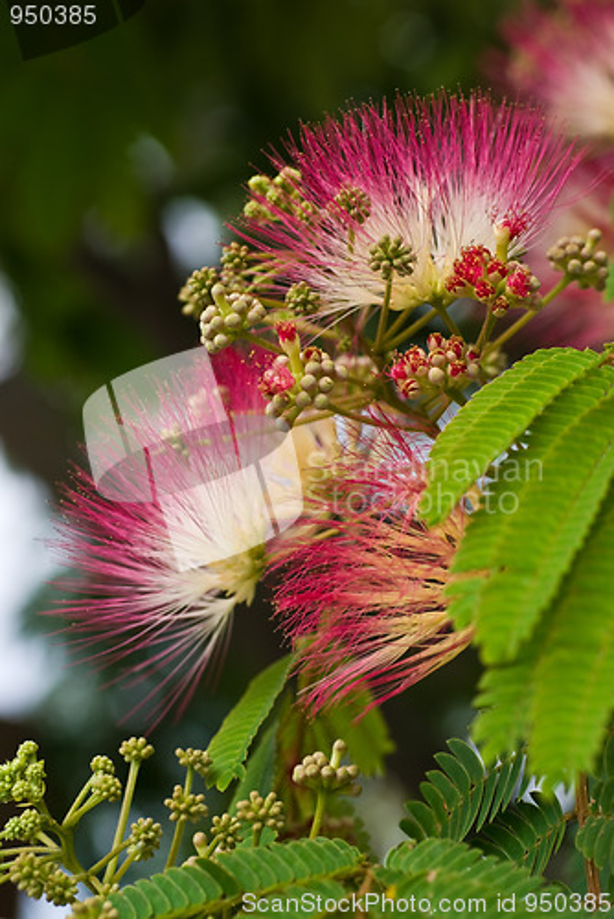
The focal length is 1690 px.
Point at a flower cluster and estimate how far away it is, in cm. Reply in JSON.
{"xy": [368, 579], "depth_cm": 24.5}
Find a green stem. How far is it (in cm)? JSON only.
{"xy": [122, 818], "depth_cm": 23.2}
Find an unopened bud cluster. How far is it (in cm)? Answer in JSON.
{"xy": [434, 366], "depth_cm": 23.6}
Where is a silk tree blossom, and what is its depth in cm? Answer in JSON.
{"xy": [179, 530], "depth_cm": 25.5}
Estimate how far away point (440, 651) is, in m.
0.240
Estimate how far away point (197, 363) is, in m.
0.258
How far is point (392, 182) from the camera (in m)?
0.248
